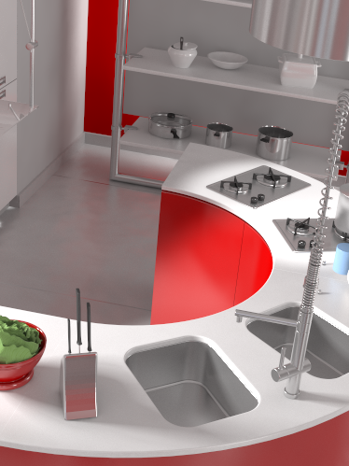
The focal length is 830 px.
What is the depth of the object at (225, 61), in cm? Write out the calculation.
Edges: (208, 57), (247, 62)
Actual span ≈ 26.3 cm
Span in pixels = √((247 - 208)² + (62 - 57)²) = 39 px
Distance = focal length · actual span / span in pixels = 830 · 26.3 / 39 = 559.7 cm
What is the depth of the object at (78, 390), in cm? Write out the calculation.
Edges: (78, 353), (78, 419)
Actual span ≈ 18.3 cm
Span in pixels = 419 - 353 = 66 px
Distance = focal length · actual span / span in pixels = 830 · 18.3 / 66 = 230.1 cm
